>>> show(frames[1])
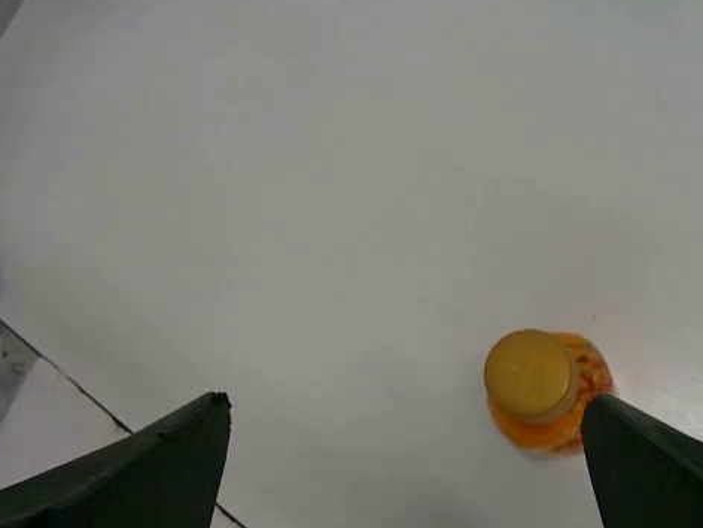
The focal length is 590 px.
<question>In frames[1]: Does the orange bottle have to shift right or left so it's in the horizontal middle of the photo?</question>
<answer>left</answer>
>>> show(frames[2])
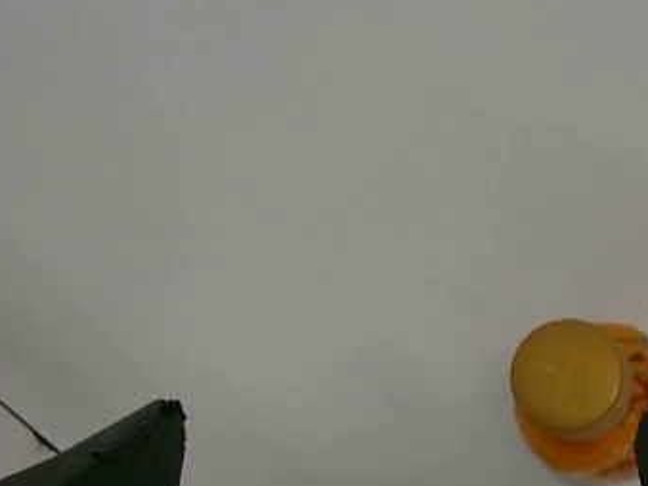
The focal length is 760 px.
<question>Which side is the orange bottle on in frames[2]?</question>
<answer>right</answer>
